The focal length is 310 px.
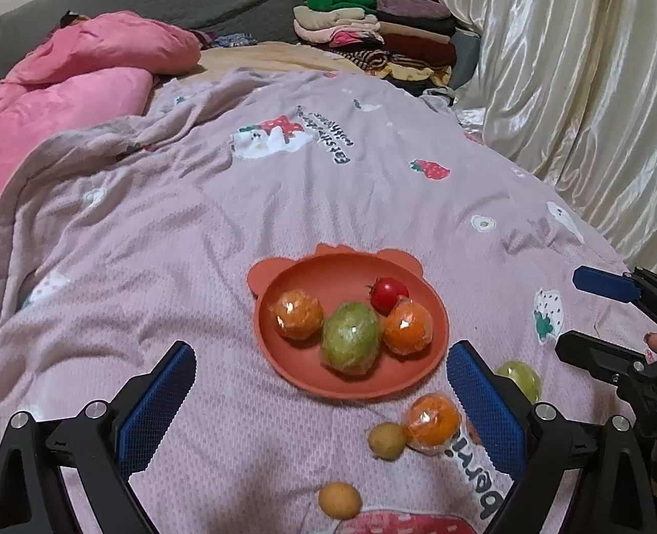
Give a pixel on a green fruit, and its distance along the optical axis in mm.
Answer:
[350, 336], 213 mm

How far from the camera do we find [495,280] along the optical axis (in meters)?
0.296

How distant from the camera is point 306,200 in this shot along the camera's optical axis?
340mm

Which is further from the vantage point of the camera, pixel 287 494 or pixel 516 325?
pixel 516 325

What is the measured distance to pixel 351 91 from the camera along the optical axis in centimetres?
71.2

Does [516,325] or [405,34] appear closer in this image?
[516,325]

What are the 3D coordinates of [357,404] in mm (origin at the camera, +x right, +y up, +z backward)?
(21, -97, -206)

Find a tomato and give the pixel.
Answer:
(388, 294)

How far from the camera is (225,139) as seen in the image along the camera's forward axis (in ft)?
1.358

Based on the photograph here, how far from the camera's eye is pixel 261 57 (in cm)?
105.3

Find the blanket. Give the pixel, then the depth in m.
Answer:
[268,179], 0.366 m

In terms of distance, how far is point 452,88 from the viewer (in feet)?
5.011

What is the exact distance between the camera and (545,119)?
1122 millimetres

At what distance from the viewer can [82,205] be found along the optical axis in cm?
27.1

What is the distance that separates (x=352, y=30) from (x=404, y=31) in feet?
1.070

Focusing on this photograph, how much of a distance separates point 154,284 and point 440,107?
5.053 feet

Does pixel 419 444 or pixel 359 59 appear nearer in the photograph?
pixel 419 444

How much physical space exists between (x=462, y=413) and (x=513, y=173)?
485mm

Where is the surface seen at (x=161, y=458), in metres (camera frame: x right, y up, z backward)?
(-0.104, -0.122, -0.149)

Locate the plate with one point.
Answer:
(314, 378)

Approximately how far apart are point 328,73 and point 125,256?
83.9 centimetres
